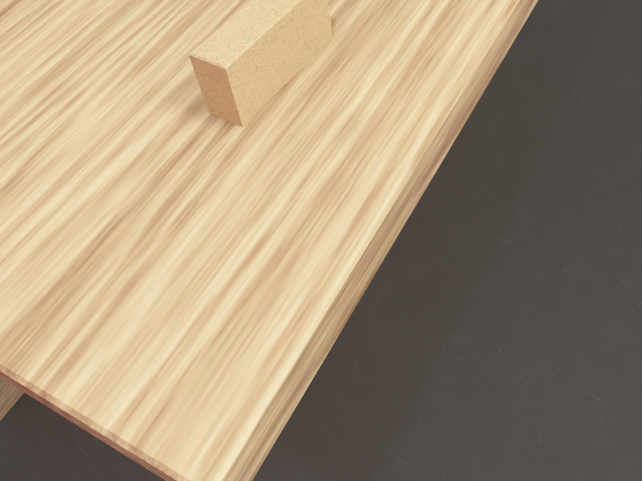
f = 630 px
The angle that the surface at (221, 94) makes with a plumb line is 0°.
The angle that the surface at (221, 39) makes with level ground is 0°.
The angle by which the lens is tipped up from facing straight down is 37°.
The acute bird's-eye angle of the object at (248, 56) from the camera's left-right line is 55°.
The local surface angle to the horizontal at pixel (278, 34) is 90°.
